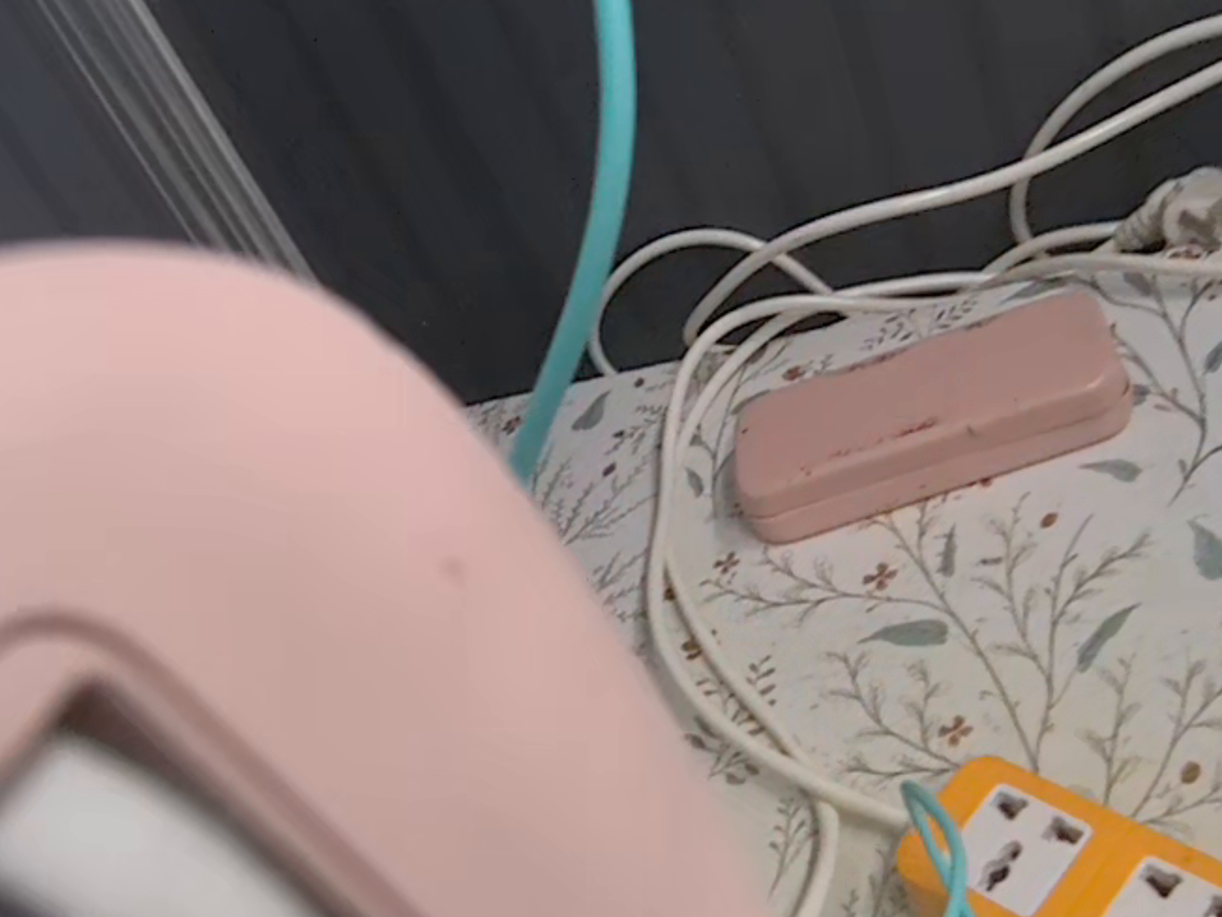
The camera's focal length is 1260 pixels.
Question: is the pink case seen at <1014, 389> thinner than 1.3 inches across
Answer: No.

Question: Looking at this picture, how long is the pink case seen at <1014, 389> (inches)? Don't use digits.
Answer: Six inches.

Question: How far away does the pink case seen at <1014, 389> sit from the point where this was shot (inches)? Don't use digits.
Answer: Twenty inches.

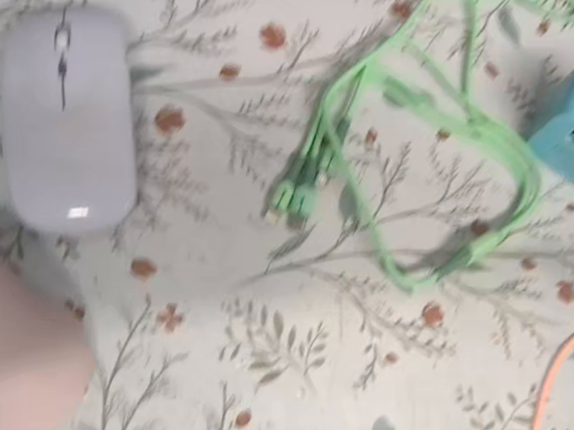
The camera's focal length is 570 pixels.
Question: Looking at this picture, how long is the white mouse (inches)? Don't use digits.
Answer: Four inches.

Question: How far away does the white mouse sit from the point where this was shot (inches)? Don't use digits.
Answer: Ten inches.

